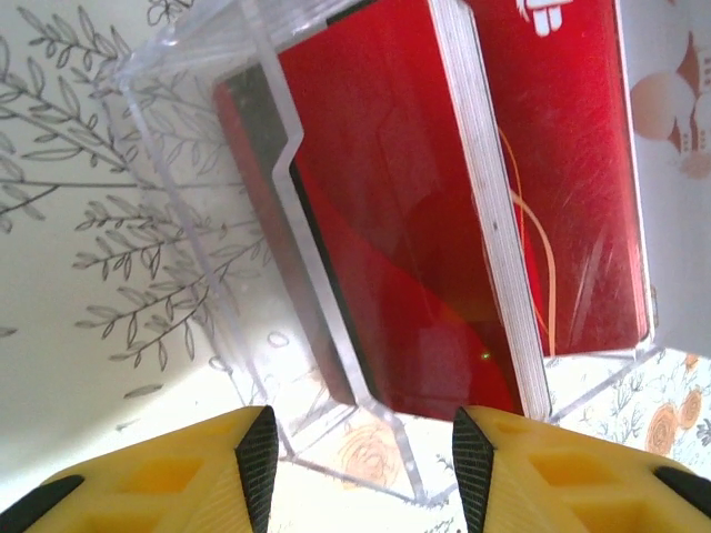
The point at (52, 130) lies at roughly 86 mm from the camera.
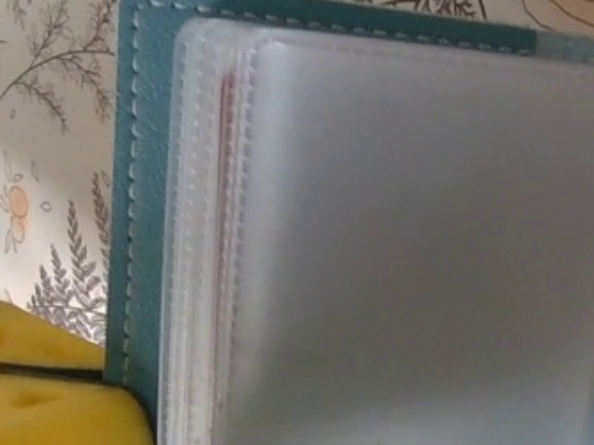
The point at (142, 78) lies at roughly 95 mm from the camera.
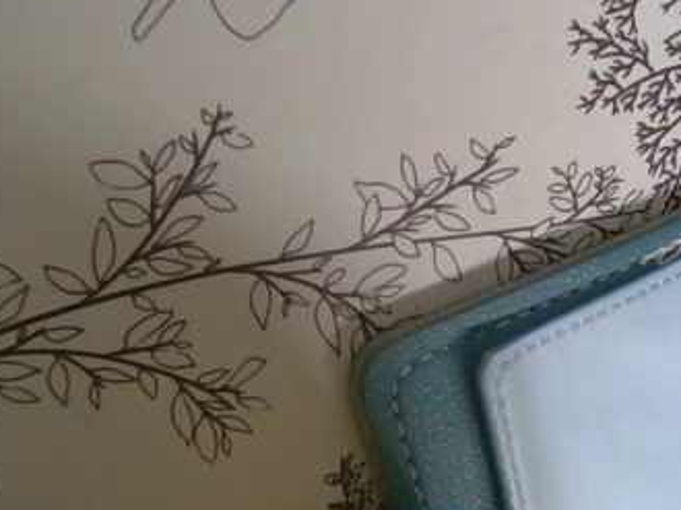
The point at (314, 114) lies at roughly 83 mm from the camera.
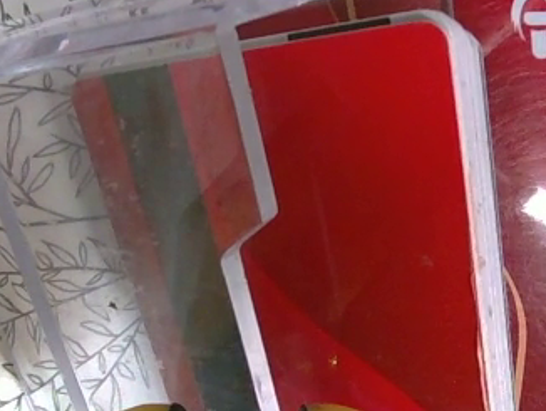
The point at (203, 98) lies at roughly 71 mm from the camera.
